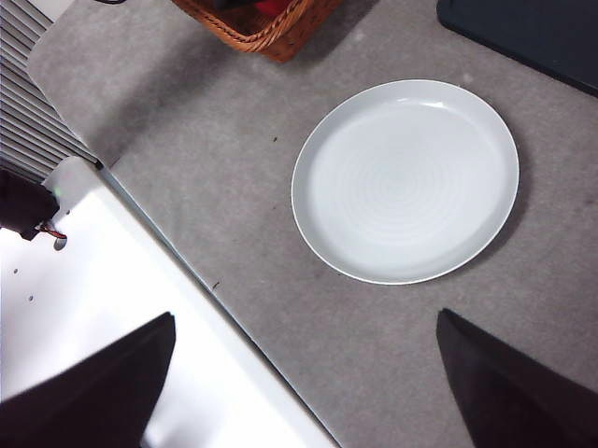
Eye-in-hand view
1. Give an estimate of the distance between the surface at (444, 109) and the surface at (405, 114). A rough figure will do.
Straight-line distance, the surface at (444, 109) to the surface at (405, 114): 33 mm.
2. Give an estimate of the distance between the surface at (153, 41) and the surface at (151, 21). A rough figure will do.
Straight-line distance, the surface at (153, 41) to the surface at (151, 21): 39 mm.
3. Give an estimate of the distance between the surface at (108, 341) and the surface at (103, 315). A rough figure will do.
Straight-line distance, the surface at (108, 341) to the surface at (103, 315): 28 mm.
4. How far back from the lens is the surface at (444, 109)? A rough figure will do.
Along the camera's viewing axis, the surface at (444, 109) is 368 mm out.
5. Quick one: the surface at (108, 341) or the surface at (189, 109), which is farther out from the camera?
Of the two, the surface at (189, 109) and the surface at (108, 341), the farther is the surface at (189, 109).
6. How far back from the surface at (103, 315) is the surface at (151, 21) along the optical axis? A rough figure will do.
The range offset of the surface at (151, 21) beyond the surface at (103, 315) is 146 mm.
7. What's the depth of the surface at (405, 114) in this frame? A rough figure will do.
Along the camera's viewing axis, the surface at (405, 114) is 382 mm out.
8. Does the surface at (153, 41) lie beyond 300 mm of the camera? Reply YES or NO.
YES.
